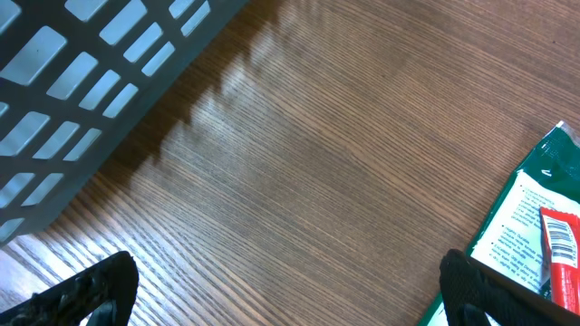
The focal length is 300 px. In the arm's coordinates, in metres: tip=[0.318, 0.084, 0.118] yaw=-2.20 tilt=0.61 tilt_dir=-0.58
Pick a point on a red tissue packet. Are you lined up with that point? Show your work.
Red tissue packet: at (560, 230)
Going straight down, the gripper lands at: (296, 234)
Offset right in the picture ≈ 0.178 m
Offset up in the picture ≈ 0.006 m
Picture right, in the arm's axes = (cos(yaw), sin(yaw)) = (cos(-2.20), sin(-2.20)) = (-0.589, -0.808)
Picture up, in the arm's axes = (-sin(yaw), cos(yaw)) = (0.808, -0.589)
Move = offset right × picture right + offset up × picture up = 0.178 × (-0.589, -0.808) + 0.006 × (0.808, -0.589) = (-0.100, -0.147) m
Target = tip + move = (0.318, 0.084) + (-0.100, -0.147) = (0.218, -0.063) m
Length of the move = √((-0.100)² + (-0.147)²) = 0.178 m
Lined up (within 0.02 m)? 0.178 ≥ 0.02, so no
